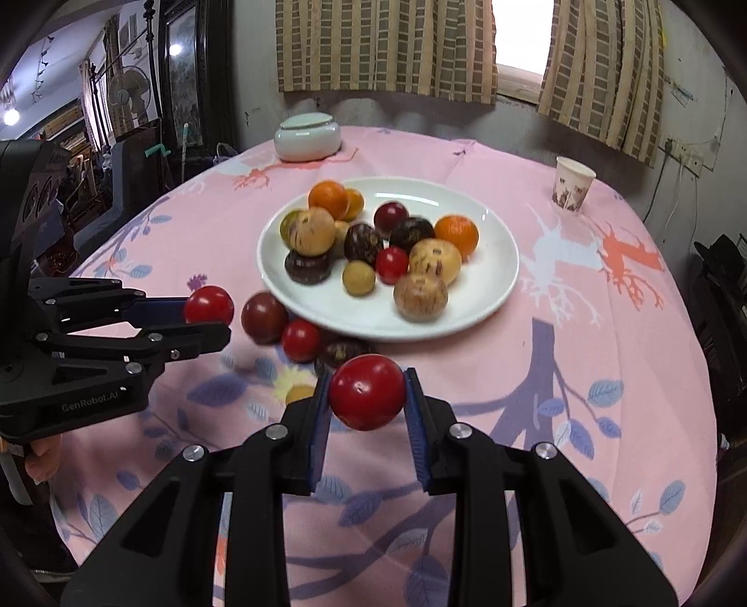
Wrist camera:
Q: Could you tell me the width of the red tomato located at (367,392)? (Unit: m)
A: 0.031 m
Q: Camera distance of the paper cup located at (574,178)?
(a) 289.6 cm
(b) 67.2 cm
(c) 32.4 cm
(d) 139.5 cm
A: (c) 32.4 cm
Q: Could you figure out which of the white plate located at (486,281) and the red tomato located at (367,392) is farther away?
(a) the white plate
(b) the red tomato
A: (a) the white plate
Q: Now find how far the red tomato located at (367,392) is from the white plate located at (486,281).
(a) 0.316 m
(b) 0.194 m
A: (b) 0.194 m
